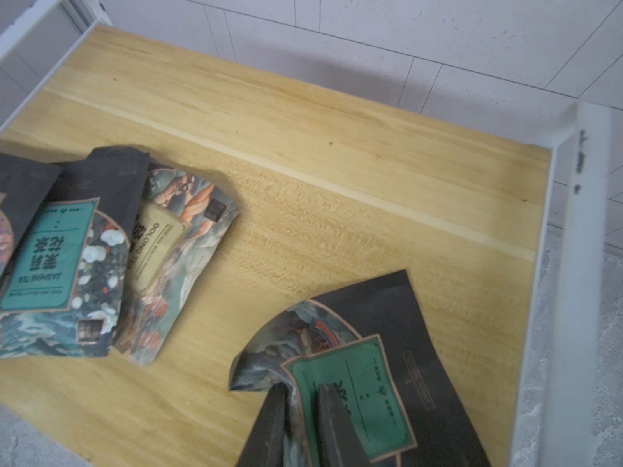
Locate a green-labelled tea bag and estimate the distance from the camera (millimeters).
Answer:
[367,372], 98 millimeters

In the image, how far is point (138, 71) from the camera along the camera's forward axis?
167mm

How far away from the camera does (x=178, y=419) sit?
9.6cm

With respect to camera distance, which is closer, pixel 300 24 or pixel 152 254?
pixel 152 254

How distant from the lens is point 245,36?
0.435 meters

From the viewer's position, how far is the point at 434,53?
1.148 feet

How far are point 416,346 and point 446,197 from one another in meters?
0.067

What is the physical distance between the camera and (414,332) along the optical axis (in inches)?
4.17

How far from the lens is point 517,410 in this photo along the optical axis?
97mm

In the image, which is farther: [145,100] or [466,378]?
[145,100]

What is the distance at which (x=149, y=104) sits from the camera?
6.16 inches

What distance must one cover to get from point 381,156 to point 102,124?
161 mm

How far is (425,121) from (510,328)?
101mm

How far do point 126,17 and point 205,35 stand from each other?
177mm

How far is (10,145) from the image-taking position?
14.8 centimetres

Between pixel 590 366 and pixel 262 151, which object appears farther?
pixel 262 151

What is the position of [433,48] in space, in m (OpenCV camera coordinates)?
(0.152, -0.215, 0.348)

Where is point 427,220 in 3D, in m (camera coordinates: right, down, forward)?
(0.054, -0.005, 0.125)
